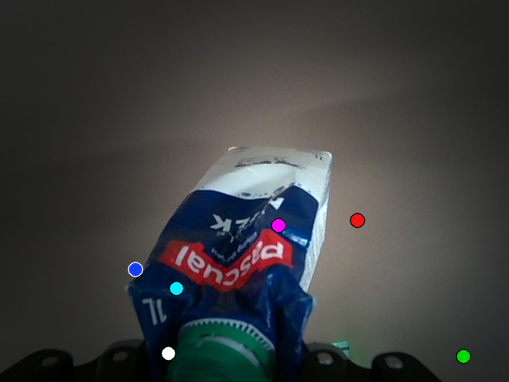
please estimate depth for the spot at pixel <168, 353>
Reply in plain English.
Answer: The distance between the camera and the spot at pixel <168, 353> comes out to 12.2 cm.
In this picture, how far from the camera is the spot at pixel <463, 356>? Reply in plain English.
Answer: As far as I can tell, the spot at pixel <463, 356> is 70.3 cm from the camera.
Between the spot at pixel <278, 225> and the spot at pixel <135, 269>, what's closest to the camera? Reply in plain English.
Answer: The nearer to the camera, of the spot at pixel <278, 225> and the spot at pixel <135, 269>, is the spot at pixel <278, 225>.
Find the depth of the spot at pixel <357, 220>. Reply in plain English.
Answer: From the viewpoint of this photo, the spot at pixel <357, 220> is 54.7 cm away.
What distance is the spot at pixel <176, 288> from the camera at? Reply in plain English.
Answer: The z-distance from the camera to the spot at pixel <176, 288> is 11.7 cm.
